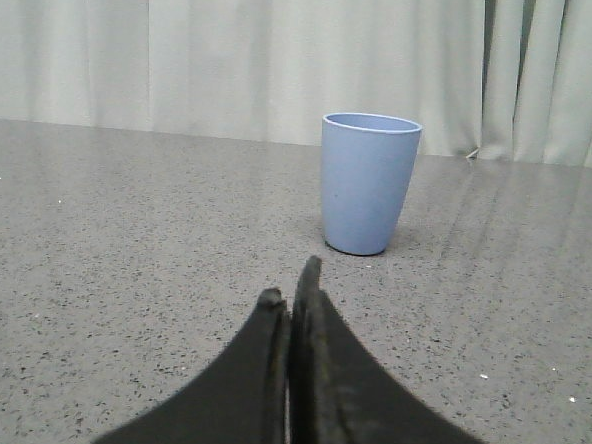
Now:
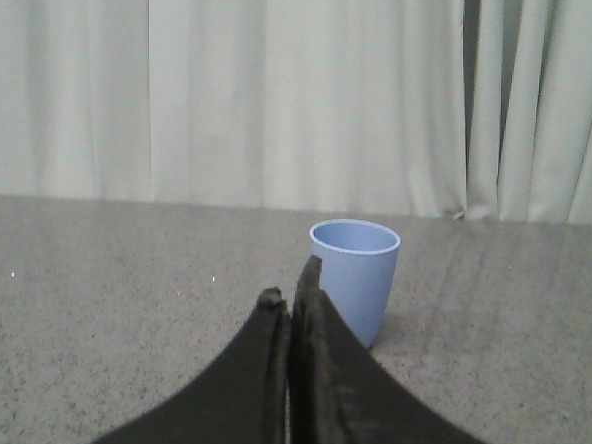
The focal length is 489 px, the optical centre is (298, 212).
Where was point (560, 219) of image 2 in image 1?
[577, 161]
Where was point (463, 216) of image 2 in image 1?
[477, 155]
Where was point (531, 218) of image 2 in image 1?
[547, 159]
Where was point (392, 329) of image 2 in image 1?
[406, 236]
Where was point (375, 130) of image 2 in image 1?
[387, 59]
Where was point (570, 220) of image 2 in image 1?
[587, 163]
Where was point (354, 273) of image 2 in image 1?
[371, 155]
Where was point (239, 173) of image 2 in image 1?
[242, 102]
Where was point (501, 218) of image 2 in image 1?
[516, 158]
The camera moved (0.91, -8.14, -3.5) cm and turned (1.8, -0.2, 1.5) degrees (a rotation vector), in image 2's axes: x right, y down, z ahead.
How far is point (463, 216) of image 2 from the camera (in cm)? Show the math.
Match in image 1: (477, 155)
Lens distortion: small
Corrected for the turn = (477, 155) rotated by (-1.8, 0.2, -1.5) degrees = (477, 166)
Disparity in y = 166 − 216 = -50 px
Pixels from centre = 166 − 212 = -46 px
Depth = (focal length × move down − pixels from centre × move ahead) ÷ disparity = (489 × (-8.14) − (-46) × (-3.5)) ÷ (-50) = (-3980.46 − 161) ÷ (-50) = -4141.46 ÷ (-50) = 82.8 cm
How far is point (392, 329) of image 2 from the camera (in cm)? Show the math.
Match in image 1: (406, 236)
Lens distortion: small
Corrected for the turn = (406, 236) rotated by (-1.8, 0.2, -1.5) degrees = (409, 249)
Disparity in y = 249 − 329 = -80 px
Pixels from centre = 249 − 212 = 37 px
Depth = (focal length × move down − pixels from centre × move ahead) ÷ disparity = (489 × (-8.14) − 37 × (-3.5)) ÷ (-80) = (-3980.46 − (-129.5)) ÷ (-80) = -3850.96 ÷ (-80) = 48.1 cm
